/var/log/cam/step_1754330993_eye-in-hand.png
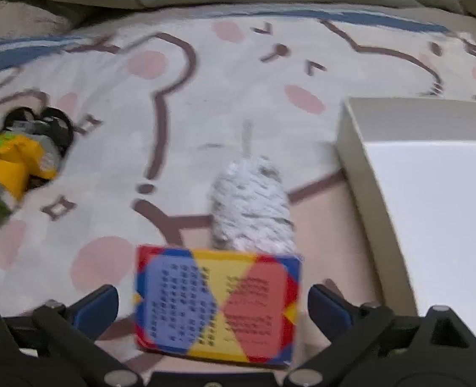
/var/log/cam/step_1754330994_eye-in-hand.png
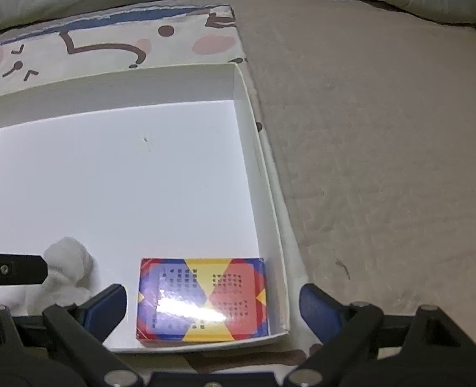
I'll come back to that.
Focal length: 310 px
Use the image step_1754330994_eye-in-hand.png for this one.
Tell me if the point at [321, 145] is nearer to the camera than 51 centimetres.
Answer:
yes
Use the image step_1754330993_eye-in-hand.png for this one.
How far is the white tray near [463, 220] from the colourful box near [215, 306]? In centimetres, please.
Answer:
approx. 20.4 centimetres
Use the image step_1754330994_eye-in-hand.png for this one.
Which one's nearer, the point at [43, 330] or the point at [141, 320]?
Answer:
the point at [43, 330]
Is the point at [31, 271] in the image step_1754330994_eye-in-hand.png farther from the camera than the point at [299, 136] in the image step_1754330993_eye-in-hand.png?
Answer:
no
